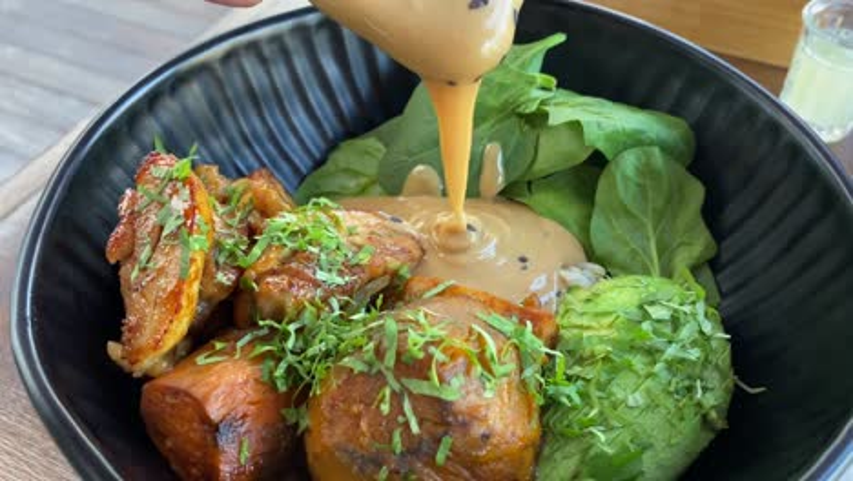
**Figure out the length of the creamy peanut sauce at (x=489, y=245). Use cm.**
Estimated 6.6 cm.

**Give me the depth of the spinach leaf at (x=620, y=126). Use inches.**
14.3 in, roughly.

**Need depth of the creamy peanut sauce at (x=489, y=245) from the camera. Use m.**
The depth is 0.360 m.

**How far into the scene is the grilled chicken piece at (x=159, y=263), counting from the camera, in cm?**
Somewhere near 30.5 cm.

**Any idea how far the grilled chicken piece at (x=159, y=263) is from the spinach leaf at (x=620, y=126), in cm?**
Straight line: 13.1 cm.

